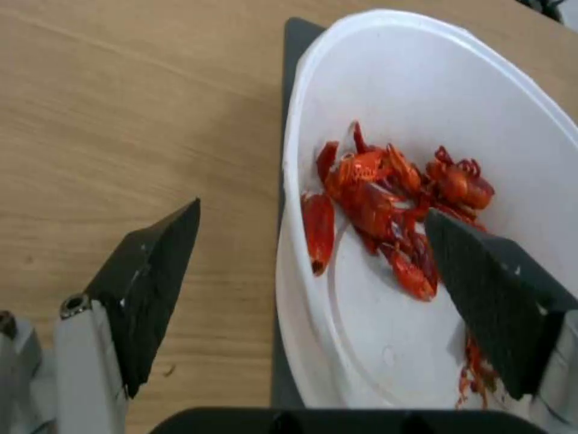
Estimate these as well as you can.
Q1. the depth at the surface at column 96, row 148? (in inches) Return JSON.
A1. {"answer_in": 7.7}

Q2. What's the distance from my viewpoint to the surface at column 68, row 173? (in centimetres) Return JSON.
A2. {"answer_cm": 18.4}

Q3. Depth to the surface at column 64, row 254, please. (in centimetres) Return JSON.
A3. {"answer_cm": 16.7}

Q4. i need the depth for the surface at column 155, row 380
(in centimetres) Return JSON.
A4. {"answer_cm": 15.9}

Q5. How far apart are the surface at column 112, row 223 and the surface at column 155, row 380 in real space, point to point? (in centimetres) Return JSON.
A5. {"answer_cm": 7.7}

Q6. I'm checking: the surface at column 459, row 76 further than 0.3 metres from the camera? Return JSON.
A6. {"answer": false}

